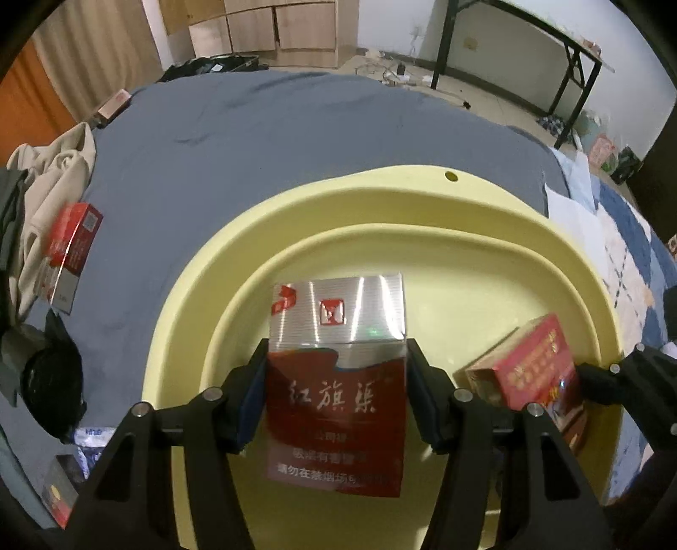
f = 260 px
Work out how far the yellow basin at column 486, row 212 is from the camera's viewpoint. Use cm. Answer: ~10.1 cm
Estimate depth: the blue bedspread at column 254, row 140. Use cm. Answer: ~15.3 cm
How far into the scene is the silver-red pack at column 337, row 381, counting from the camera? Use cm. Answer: ~9.0 cm
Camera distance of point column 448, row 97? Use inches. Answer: ~40.0 in
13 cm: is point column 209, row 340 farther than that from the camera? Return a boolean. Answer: false
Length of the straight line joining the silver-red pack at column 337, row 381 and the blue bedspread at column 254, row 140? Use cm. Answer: ~15.5 cm
